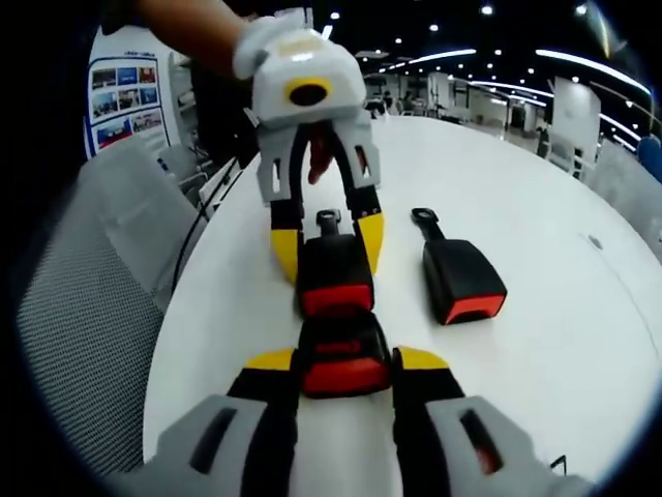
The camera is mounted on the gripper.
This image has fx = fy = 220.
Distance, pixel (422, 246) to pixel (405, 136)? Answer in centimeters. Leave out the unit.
62
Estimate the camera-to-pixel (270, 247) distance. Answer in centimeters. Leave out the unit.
22
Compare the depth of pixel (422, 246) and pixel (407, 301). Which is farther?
pixel (422, 246)
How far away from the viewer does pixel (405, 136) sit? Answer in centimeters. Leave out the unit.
65
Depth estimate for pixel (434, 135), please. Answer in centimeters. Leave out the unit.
69
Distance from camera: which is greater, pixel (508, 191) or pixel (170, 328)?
pixel (508, 191)
